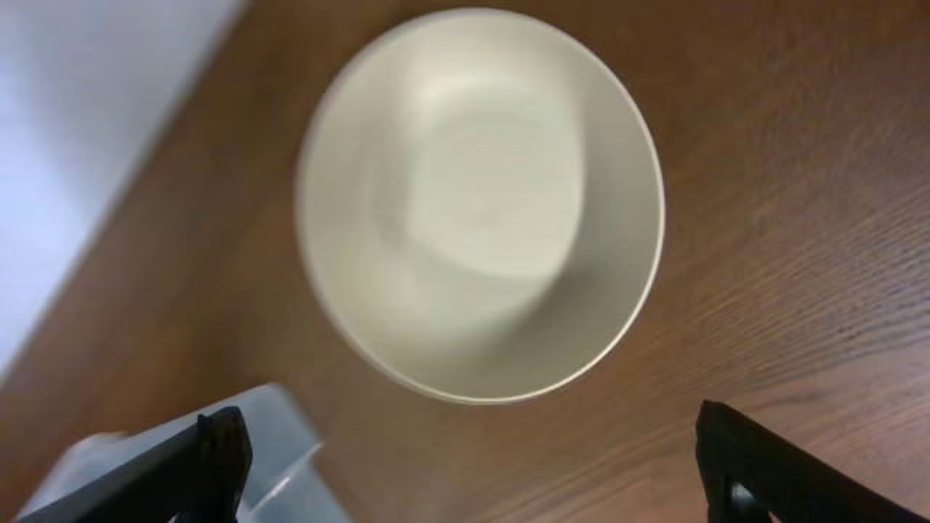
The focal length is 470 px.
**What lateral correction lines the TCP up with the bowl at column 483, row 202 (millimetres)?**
That's 12 millimetres right.

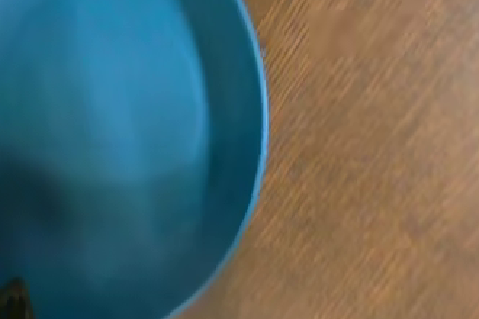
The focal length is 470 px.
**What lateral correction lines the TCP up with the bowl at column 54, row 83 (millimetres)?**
That's 104 millimetres left.

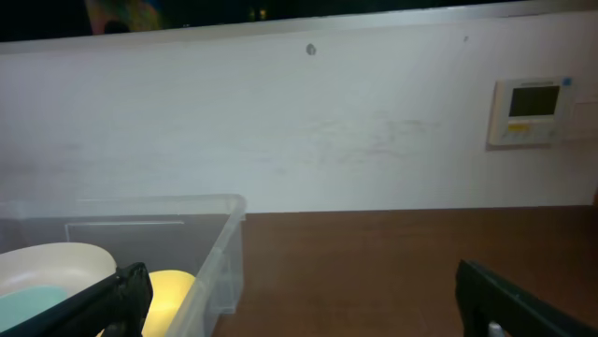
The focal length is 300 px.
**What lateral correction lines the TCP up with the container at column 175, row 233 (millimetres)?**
That's 186 millimetres left.

